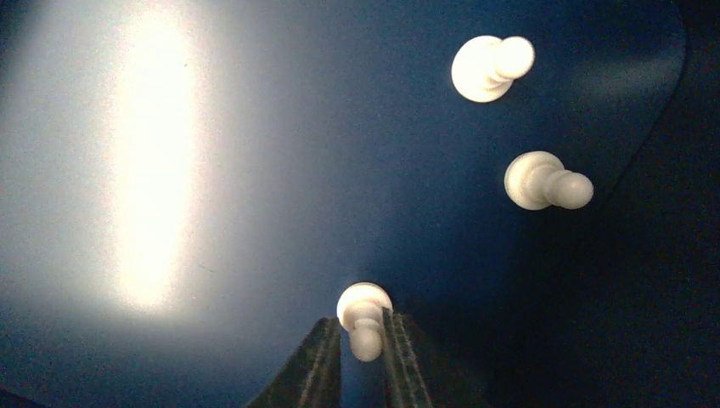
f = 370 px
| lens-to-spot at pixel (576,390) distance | 3.4in. |
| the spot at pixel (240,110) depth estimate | 3.8in. |
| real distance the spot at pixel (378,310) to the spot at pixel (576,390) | 2.0in. |
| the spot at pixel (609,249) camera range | 3.7in. |
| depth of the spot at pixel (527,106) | 3.8in. |
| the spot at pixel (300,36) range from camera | 3.7in. |
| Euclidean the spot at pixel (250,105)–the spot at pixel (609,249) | 4.0in. |
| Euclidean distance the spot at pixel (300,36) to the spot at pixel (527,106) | 2.5in. |
